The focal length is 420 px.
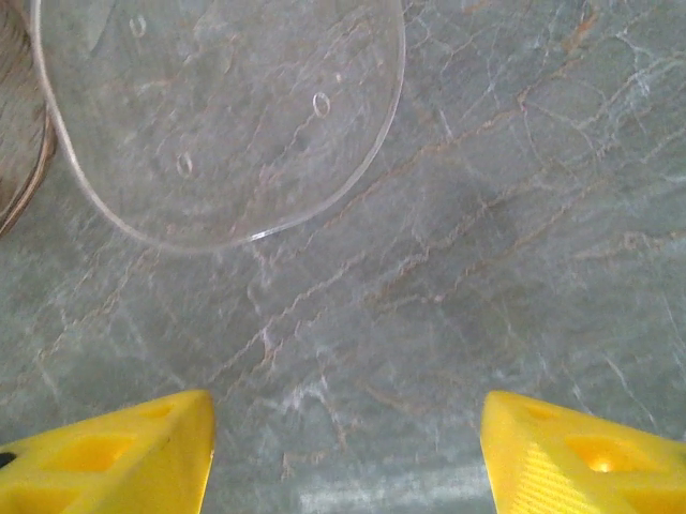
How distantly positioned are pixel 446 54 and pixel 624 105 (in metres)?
0.06

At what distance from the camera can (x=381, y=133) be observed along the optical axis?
0.16 m

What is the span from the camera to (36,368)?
0.735 ft

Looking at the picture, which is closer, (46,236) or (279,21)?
(279,21)

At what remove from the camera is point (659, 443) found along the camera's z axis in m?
0.07

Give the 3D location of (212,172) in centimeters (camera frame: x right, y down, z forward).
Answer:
(-5.7, -3.4, 17.8)

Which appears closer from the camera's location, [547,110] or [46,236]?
[547,110]

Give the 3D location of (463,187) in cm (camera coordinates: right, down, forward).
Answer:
(4.2, -2.3, 15.0)

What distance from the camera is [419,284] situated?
159mm

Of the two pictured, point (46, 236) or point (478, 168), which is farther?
point (46, 236)

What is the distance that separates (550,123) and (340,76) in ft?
0.25

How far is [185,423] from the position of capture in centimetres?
7.8

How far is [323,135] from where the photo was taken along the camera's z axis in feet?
0.53

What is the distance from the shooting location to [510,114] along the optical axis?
0.14 m

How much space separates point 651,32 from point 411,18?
75 mm

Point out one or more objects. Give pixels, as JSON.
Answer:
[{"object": "clear plate", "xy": [215, 107]}]

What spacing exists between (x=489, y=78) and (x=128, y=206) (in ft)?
0.53

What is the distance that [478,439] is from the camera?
16.0 centimetres
